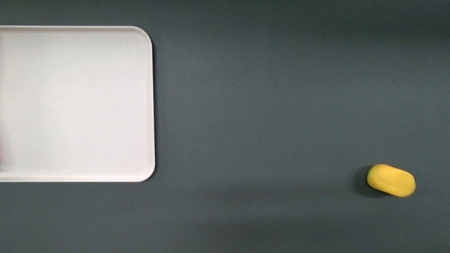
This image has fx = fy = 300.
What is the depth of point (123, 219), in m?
0.560
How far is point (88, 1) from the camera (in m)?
0.491
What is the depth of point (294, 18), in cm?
50.0
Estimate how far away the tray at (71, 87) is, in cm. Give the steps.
True size ≈ 26.3 cm
Opposite edges: (54, 26), (54, 181)
Apparent size = 181 − 26 = 155 px
Distance from the camera = focal length × true size / apparent size = 300 × 26.3 / 155 = 50.9 cm
